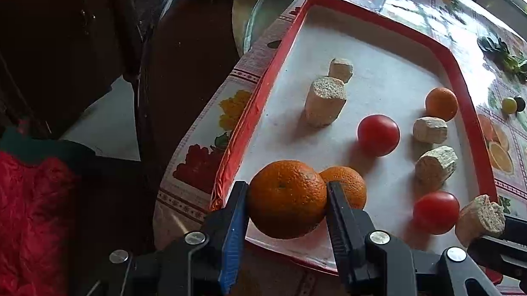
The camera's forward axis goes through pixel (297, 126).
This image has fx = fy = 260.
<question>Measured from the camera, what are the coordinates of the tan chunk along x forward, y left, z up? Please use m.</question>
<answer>0.117, -0.116, -0.058</answer>
